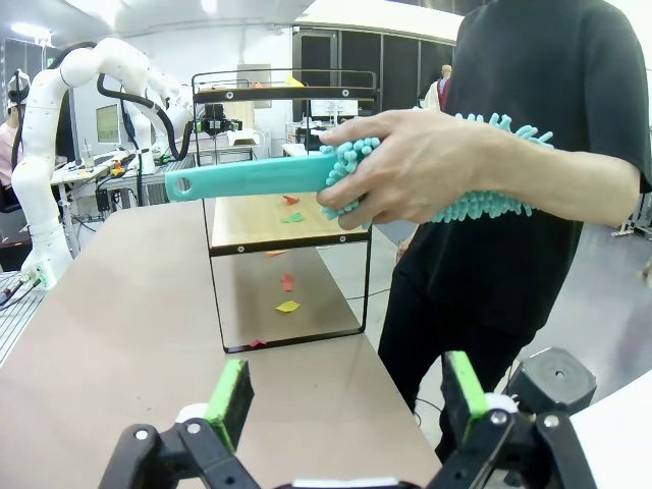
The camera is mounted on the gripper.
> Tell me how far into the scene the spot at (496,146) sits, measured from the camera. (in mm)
248 millimetres
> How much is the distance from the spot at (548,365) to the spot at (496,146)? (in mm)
1115 millimetres
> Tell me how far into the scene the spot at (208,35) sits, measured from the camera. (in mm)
3837 millimetres
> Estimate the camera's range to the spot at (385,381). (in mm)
424 millimetres
